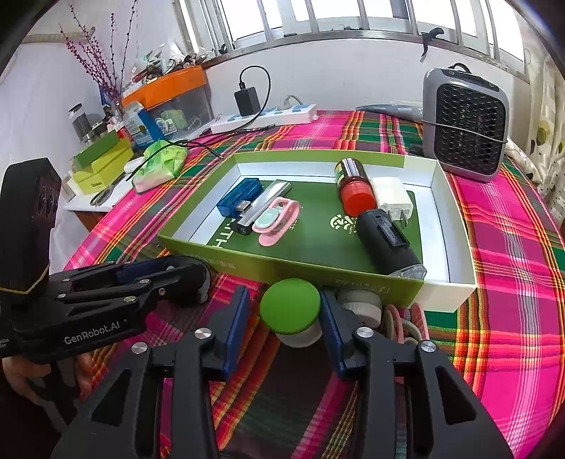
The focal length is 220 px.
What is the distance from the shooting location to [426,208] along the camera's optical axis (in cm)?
17.3

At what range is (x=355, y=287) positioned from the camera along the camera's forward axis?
0.116 meters

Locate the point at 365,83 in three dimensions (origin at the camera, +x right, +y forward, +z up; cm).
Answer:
(23.0, 45.1, 42.0)

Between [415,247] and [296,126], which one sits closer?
[415,247]

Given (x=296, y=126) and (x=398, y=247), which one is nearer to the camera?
(x=398, y=247)

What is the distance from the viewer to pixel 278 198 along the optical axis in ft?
0.620

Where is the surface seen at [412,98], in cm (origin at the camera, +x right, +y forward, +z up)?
(35.9, 42.4, 38.0)

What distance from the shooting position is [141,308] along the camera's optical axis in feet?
0.310

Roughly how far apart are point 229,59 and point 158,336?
2.444 ft

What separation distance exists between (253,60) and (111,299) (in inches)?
27.49

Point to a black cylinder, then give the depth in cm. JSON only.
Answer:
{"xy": [386, 243], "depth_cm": 13.3}

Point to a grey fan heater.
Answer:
(465, 123)

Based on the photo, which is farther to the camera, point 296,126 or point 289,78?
point 289,78

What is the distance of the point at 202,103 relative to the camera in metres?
0.595

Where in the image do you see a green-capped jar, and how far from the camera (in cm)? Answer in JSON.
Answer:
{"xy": [291, 314], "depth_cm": 10.4}

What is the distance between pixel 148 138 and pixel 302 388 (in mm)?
741

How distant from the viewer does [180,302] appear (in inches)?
6.18

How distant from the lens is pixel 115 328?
0.074 metres

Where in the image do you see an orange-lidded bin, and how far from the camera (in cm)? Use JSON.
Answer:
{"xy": [169, 92], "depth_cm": 45.6}

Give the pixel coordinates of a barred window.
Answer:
(353, 17)

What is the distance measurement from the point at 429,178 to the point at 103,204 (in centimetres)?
61.9

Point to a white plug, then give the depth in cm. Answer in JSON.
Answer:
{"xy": [392, 194], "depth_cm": 16.7}

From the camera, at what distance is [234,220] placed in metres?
0.199
